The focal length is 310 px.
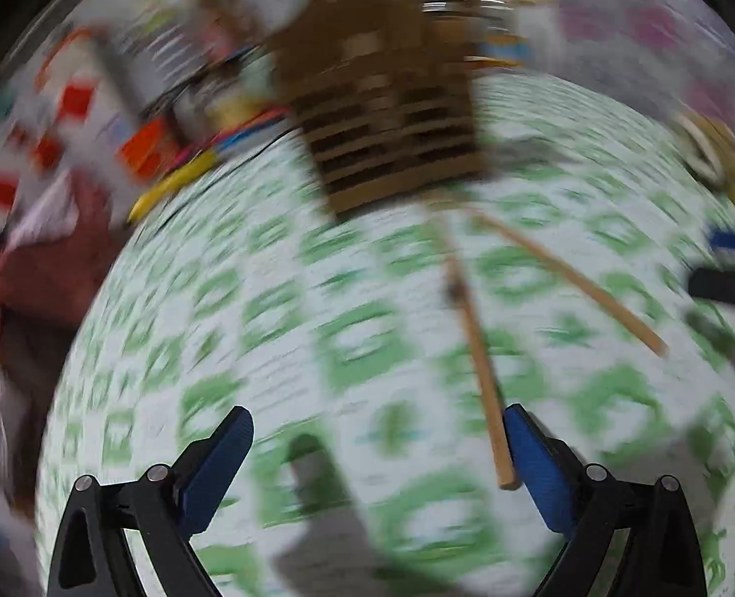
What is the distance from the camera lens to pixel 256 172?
37.6cm

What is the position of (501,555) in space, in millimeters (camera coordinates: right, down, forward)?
(46, 89, 71)

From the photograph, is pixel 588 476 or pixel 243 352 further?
pixel 243 352

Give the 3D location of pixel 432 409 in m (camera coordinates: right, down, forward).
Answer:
(0.027, 0.045, 0.118)

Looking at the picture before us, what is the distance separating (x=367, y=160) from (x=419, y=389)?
0.158 meters

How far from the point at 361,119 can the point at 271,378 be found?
16.9cm

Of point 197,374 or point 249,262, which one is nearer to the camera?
point 197,374

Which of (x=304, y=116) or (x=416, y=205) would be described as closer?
(x=304, y=116)

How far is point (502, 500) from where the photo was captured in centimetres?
8.5

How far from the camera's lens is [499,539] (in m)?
0.075

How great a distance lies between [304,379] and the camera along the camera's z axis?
14.3 centimetres

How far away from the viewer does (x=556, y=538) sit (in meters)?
0.068

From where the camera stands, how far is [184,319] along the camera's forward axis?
0.663 feet

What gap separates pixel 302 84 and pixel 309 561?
0.805 ft

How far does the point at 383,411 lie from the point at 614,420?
10.2 centimetres

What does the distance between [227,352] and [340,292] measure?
0.077 metres

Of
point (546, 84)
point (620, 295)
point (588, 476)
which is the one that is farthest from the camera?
point (546, 84)

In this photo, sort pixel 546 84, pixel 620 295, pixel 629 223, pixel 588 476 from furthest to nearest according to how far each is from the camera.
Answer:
pixel 546 84
pixel 629 223
pixel 620 295
pixel 588 476

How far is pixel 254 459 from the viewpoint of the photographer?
0.391ft

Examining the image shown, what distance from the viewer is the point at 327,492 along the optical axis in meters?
0.104

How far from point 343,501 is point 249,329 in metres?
0.115

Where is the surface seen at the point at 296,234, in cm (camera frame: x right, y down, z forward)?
(-5.6, -5.1, 23.3)

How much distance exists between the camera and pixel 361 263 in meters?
0.190
